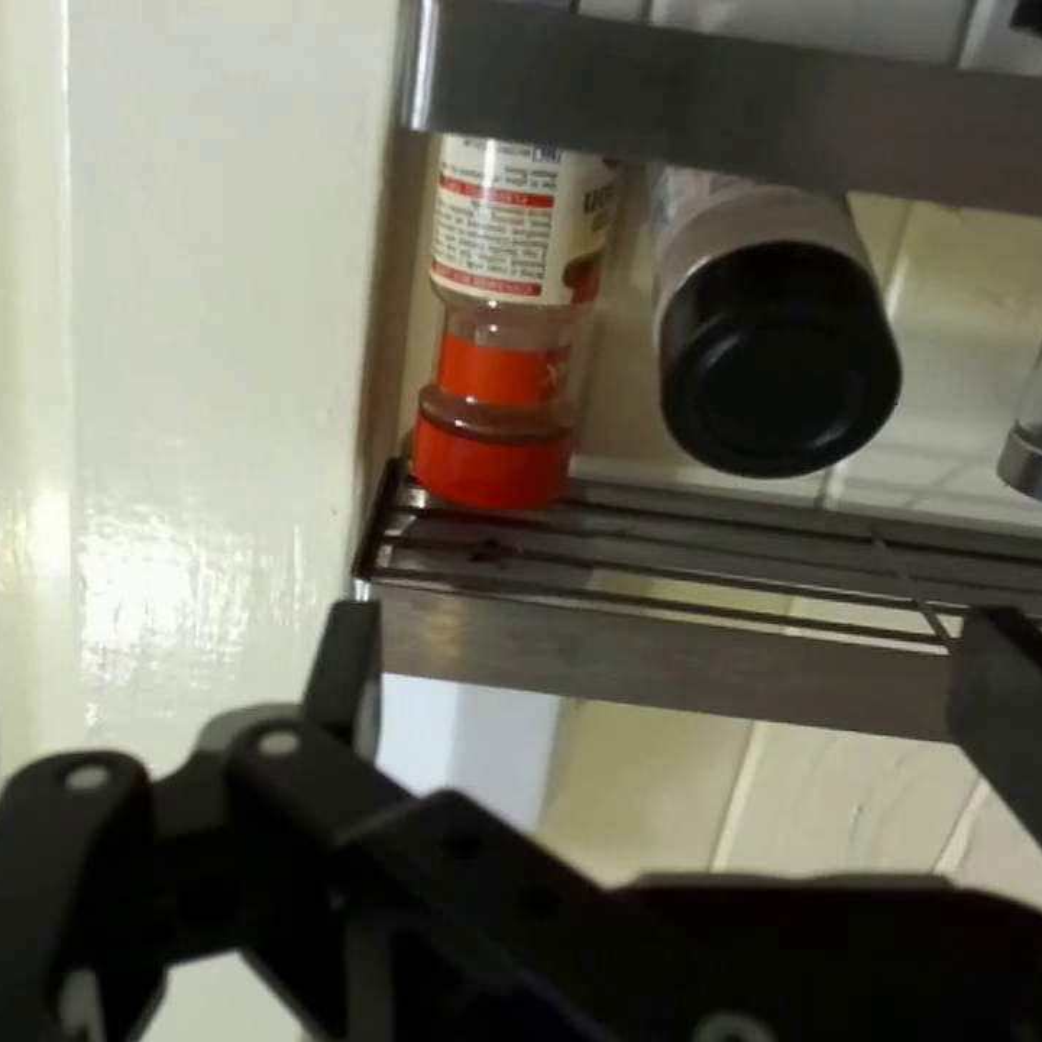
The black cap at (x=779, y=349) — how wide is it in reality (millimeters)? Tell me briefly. Best guess: 41 mm.
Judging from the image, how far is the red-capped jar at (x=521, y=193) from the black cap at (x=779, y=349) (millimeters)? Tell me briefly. roughly 84 mm
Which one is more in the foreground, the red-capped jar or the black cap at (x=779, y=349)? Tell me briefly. The black cap sits closer.
